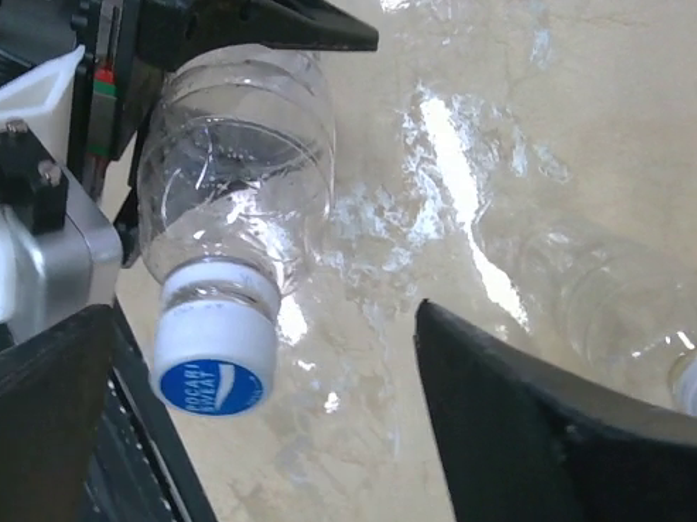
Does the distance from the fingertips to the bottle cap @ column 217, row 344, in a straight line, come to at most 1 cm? Nope.
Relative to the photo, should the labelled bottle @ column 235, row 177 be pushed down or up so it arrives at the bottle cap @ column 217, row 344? Down.
